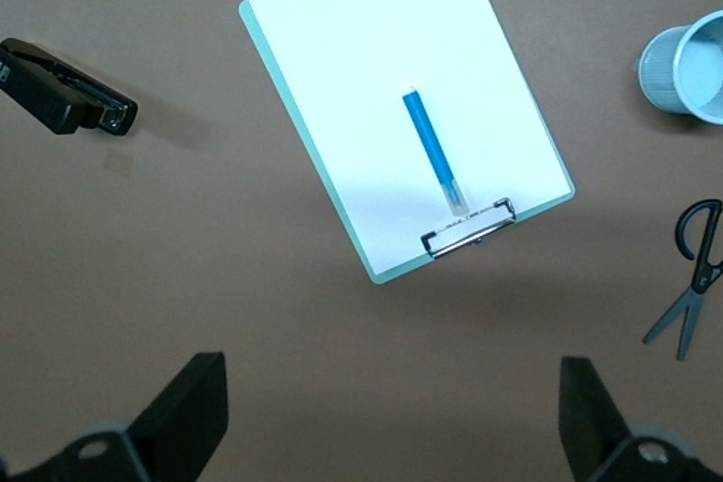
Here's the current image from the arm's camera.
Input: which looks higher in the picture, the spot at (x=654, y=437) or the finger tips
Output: the finger tips
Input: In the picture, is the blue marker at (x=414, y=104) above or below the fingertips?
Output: above
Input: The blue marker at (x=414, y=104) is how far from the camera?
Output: about 54.1 centimetres
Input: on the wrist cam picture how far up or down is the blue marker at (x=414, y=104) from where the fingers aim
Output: 7.3 centimetres up
